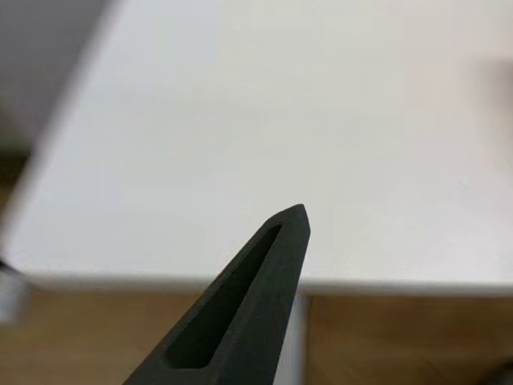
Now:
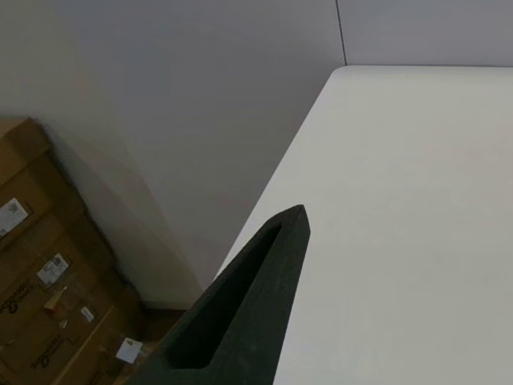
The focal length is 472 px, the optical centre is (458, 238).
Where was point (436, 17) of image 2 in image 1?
out of view
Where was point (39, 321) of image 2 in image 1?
out of view
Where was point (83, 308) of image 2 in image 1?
out of view
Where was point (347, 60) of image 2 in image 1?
out of view
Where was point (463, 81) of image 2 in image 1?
out of view
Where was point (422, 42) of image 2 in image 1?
out of view
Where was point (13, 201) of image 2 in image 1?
out of view
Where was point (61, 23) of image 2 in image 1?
out of view
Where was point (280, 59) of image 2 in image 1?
out of view
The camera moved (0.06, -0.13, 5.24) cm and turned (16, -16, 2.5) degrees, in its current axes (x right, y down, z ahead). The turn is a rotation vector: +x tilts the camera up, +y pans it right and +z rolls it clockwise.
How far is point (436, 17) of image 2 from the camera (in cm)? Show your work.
Same point in image 1: out of view, so can't triangulate
Depth: about 68.8 cm
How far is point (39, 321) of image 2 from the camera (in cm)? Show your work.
Same point in image 1: out of view, so can't triangulate
Depth: about 88.4 cm
